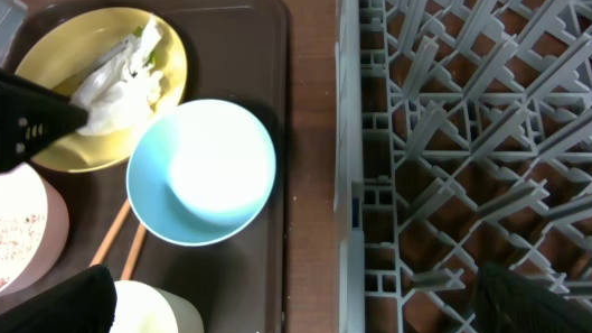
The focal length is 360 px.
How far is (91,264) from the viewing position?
0.998 ft

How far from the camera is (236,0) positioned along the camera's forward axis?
0.39m

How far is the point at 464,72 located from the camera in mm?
338

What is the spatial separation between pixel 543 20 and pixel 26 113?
408 mm

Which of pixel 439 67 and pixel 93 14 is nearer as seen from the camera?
pixel 439 67

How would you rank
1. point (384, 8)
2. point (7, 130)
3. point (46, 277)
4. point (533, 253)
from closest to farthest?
point (7, 130) < point (533, 253) < point (46, 277) < point (384, 8)

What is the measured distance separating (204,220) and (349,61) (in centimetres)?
17.6

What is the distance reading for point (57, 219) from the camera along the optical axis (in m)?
0.29

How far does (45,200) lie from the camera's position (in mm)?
280

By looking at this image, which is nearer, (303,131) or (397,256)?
(397,256)

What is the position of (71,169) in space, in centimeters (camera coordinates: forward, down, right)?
(32.4, 0.3, -20.5)

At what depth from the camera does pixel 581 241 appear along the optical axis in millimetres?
278

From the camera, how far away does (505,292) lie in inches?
3.35

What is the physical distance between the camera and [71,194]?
330mm

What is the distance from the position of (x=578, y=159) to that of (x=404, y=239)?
15.8 cm

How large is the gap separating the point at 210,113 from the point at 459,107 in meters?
0.21

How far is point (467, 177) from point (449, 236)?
52mm

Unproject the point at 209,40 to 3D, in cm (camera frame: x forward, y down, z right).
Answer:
(37.8, -13.2, -9.1)

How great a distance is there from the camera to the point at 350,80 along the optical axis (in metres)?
0.24

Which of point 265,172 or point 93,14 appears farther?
point 93,14

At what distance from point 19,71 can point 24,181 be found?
0.13 meters

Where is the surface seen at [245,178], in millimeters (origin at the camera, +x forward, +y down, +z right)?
(318, 11, -44)

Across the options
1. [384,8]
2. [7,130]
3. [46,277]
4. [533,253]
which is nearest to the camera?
[7,130]
